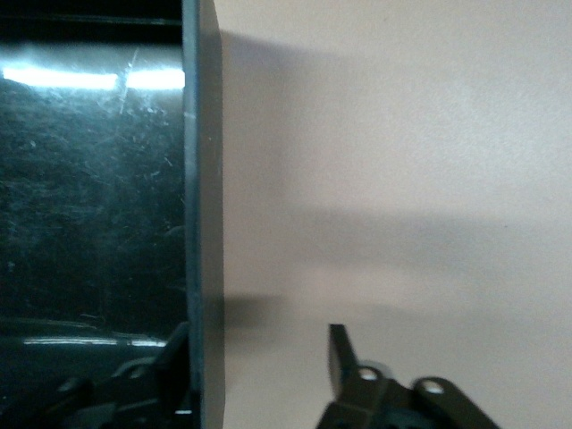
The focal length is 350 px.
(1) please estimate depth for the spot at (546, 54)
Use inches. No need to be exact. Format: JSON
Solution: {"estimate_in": 7}
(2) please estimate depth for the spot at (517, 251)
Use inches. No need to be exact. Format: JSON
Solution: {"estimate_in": 8}
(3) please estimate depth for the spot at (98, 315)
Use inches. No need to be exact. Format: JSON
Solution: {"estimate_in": 8}
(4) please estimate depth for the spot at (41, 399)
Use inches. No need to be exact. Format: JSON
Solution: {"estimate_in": 4}
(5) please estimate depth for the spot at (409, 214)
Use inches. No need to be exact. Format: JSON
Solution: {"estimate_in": 8}
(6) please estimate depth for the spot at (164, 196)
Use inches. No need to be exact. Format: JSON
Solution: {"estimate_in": 7}
